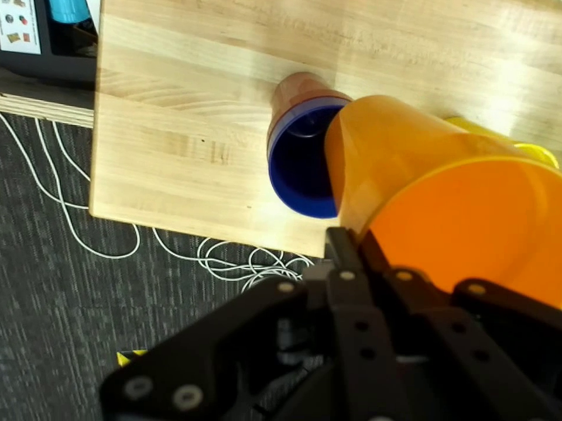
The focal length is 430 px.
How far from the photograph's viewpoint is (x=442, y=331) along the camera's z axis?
0.311 feet

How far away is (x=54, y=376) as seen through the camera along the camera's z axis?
201.6 centimetres

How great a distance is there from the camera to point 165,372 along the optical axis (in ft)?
0.284

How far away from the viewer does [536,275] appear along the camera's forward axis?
0.180 metres

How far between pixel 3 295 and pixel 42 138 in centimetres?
75.4

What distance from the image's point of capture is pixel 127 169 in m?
0.495

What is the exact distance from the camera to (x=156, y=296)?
5.971ft

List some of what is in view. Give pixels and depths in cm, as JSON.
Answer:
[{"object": "dark blue cup", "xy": [302, 175], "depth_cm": 38.3}]

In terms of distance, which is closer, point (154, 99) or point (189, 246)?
point (154, 99)

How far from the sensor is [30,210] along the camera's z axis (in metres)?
1.602

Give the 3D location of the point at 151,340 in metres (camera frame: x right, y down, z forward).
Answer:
(-0.585, 0.587, 1.935)

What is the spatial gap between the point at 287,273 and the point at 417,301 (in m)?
1.694

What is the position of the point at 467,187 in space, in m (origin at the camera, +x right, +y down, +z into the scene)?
(0.089, -0.011, 0.207)

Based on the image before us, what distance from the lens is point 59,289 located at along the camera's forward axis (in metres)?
1.779

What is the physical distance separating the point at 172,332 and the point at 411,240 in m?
1.865

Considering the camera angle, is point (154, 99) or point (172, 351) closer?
point (172, 351)

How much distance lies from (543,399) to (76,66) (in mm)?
983
